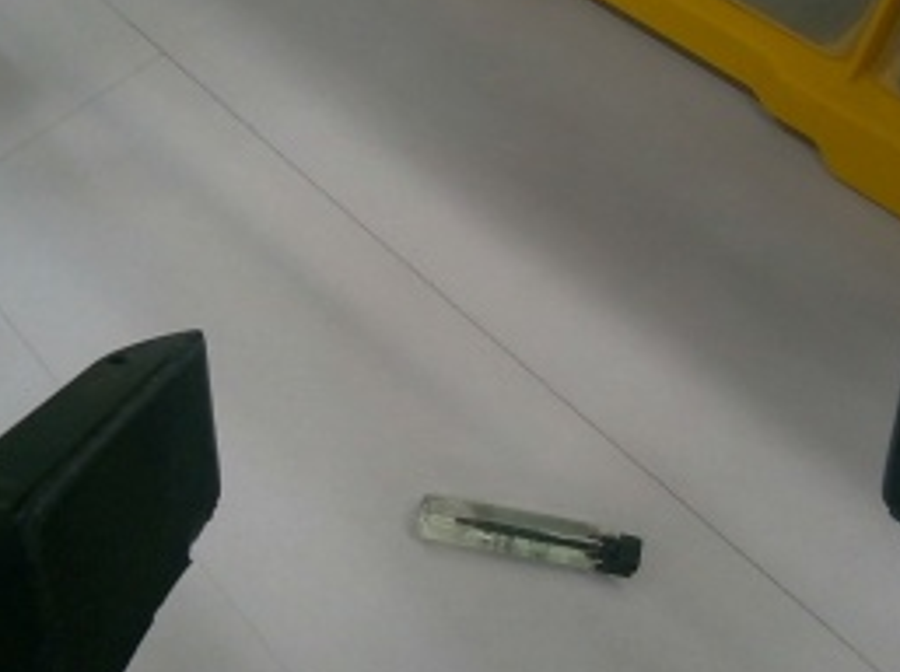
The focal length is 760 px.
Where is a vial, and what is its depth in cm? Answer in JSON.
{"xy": [460, 523], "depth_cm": 18.1}
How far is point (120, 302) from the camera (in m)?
0.219
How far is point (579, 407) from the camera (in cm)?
19.9
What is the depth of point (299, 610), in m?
0.179
